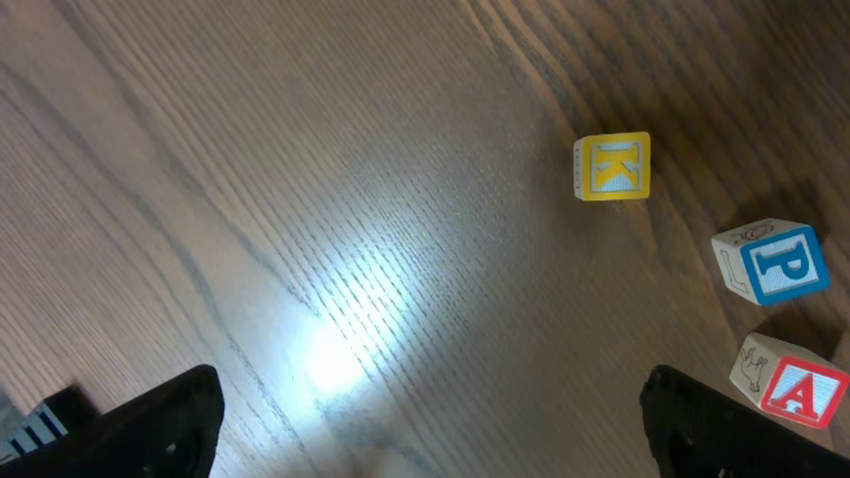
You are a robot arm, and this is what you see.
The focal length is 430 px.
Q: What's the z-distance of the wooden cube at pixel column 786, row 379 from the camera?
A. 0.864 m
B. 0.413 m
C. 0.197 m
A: C. 0.197 m
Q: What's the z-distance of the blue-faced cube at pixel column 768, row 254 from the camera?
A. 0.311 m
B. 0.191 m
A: B. 0.191 m
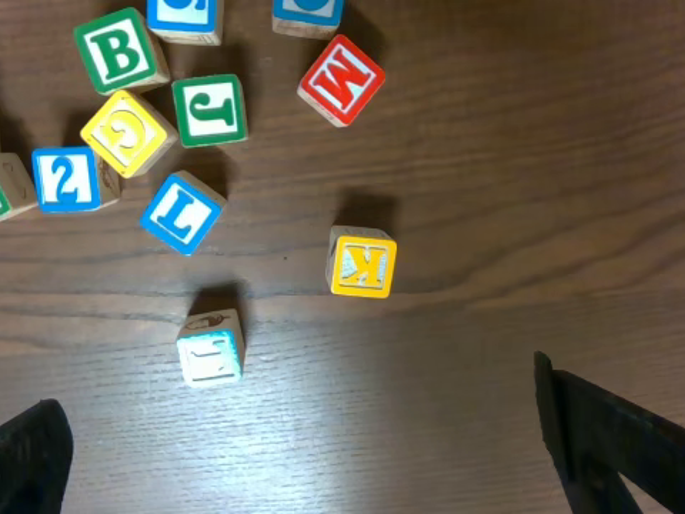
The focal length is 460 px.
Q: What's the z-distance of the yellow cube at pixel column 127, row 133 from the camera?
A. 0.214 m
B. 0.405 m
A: A. 0.214 m
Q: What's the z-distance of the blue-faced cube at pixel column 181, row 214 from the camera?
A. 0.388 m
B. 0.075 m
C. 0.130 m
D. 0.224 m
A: D. 0.224 m
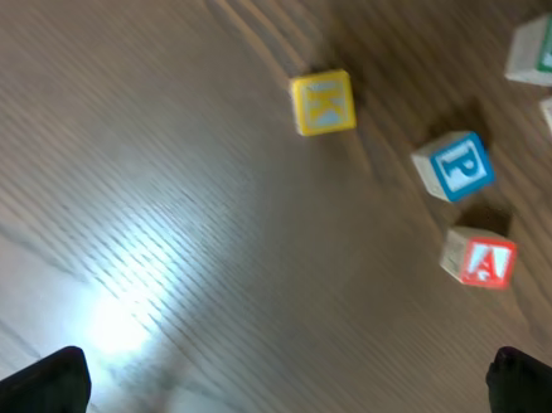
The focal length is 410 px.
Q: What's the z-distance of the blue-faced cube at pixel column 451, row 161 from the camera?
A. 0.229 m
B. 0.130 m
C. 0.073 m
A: A. 0.229 m
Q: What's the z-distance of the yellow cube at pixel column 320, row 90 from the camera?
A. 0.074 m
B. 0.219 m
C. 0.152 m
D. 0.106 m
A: B. 0.219 m
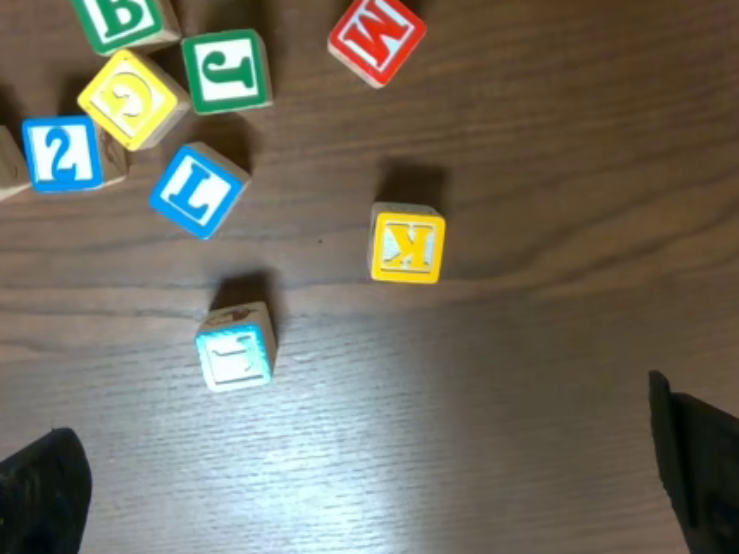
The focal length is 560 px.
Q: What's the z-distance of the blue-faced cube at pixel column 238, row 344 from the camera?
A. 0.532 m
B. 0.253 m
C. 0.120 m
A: B. 0.253 m
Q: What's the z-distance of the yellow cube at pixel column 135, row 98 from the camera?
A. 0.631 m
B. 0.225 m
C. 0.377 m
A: B. 0.225 m
